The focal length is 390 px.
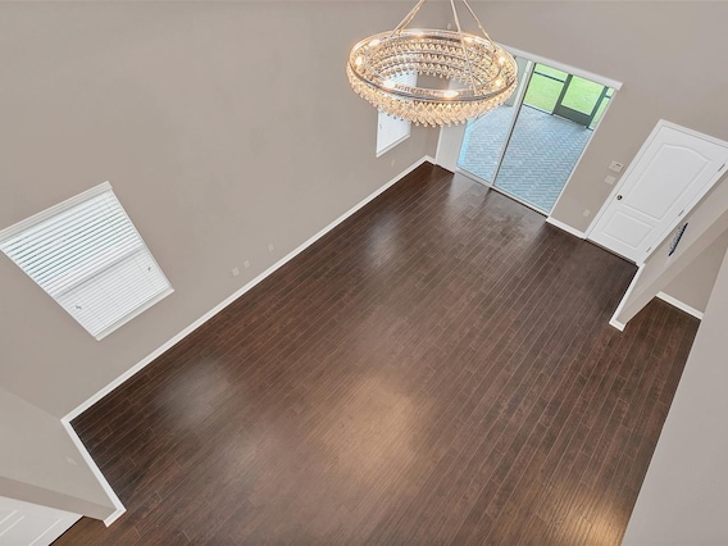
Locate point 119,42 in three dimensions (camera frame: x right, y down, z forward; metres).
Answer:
(-1.53, -1.44, 2.47)

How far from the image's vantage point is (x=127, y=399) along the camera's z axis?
13.2ft

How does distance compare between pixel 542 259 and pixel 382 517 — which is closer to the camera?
pixel 382 517

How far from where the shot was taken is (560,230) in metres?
5.77

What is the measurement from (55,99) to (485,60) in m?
2.51

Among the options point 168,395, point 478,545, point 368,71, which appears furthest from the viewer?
point 168,395

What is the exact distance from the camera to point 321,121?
429 cm

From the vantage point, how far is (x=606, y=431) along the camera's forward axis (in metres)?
4.00

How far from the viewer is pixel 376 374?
170 inches

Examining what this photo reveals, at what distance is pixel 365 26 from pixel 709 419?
13.7 ft

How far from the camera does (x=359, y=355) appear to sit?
14.6 ft

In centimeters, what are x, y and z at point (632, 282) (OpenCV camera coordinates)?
(355, 13, 514)

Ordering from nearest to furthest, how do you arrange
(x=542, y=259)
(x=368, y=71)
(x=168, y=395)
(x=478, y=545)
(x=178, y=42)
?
(x=368, y=71) < (x=178, y=42) < (x=478, y=545) < (x=168, y=395) < (x=542, y=259)

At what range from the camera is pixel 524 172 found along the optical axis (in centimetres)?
659

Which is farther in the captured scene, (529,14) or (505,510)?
(529,14)

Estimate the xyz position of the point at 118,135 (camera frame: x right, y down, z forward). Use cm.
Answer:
(-172, -96, 277)

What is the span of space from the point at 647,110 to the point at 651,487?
404 centimetres

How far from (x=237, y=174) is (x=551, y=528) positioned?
171 inches

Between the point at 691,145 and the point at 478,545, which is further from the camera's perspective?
the point at 691,145

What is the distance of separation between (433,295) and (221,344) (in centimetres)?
262

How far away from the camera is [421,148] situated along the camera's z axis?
21.1ft

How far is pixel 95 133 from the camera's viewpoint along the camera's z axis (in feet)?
8.71

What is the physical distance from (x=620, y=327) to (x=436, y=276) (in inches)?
90.4
